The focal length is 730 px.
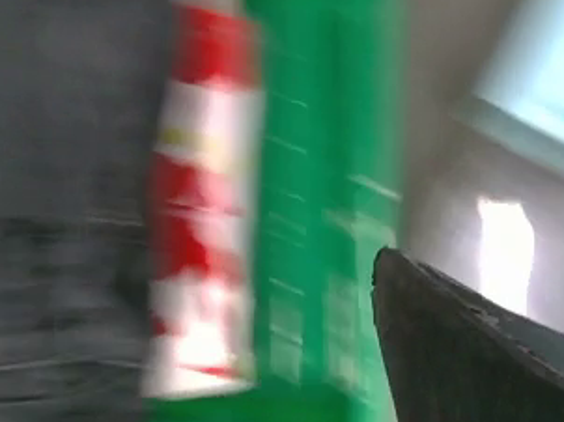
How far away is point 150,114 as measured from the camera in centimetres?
28.1

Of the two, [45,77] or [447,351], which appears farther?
[45,77]

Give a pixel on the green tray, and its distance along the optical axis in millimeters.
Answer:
(329, 176), 390 millimeters

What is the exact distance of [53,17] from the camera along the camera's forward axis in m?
0.253

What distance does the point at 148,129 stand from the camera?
28.3 cm

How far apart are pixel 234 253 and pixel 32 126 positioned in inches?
4.48

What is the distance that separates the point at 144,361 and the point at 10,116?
116 millimetres

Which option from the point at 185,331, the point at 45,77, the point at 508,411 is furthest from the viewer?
the point at 185,331

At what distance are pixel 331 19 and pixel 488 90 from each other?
8.9 centimetres

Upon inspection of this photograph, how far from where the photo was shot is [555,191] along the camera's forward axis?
0.393 metres

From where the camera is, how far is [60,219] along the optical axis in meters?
0.288

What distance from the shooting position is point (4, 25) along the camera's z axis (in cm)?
26.4

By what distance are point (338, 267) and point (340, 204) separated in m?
0.033

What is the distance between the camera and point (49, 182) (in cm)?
28.2

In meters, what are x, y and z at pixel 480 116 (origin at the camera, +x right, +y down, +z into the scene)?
(0.102, -0.049, 0.396)

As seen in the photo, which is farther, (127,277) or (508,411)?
(127,277)

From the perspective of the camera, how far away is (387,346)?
147 millimetres

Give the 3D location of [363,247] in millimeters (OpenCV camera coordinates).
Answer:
(39, 18, 380)
